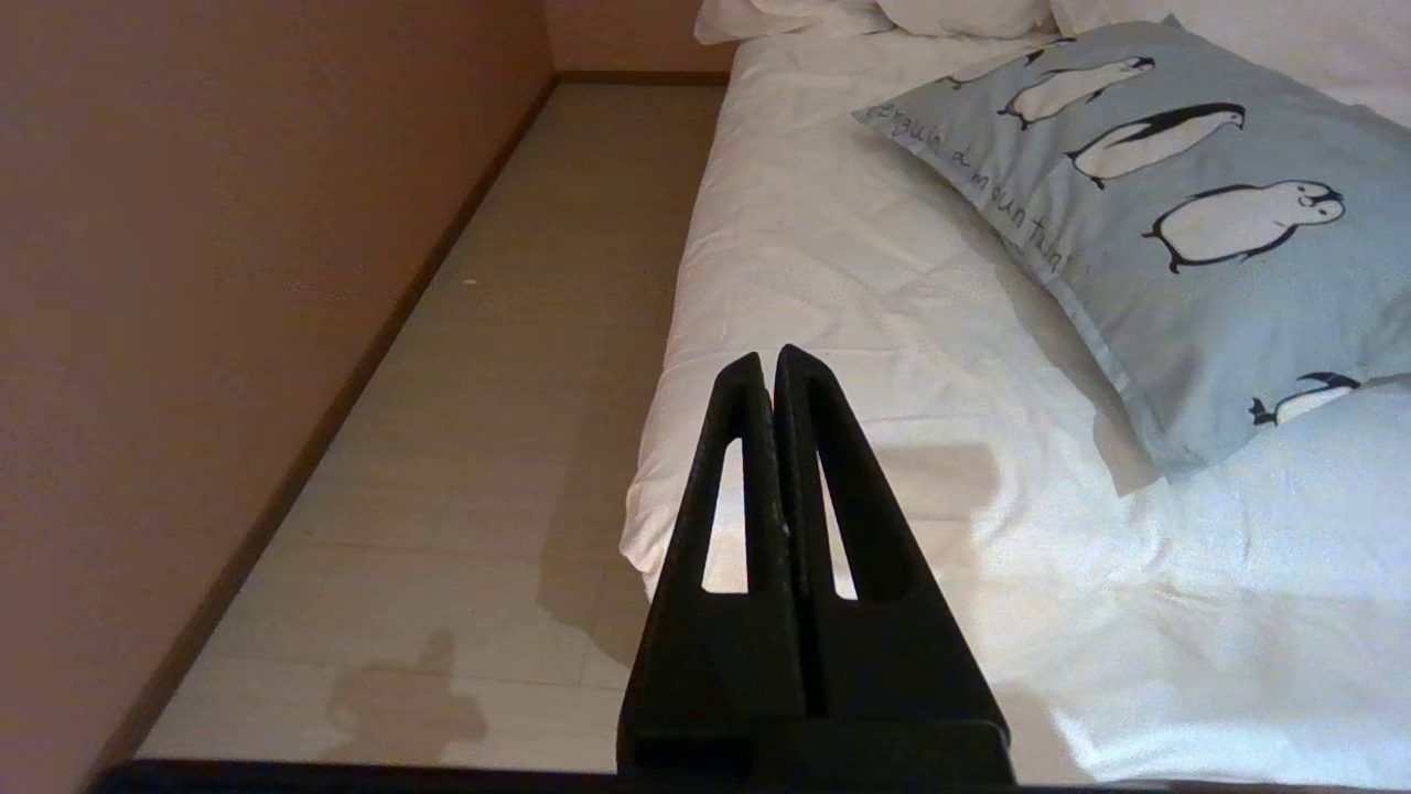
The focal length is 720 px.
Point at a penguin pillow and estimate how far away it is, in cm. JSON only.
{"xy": [1191, 287], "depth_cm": 48.9}
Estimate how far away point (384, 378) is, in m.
1.411
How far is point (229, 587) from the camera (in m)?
1.072
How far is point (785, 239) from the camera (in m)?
0.705
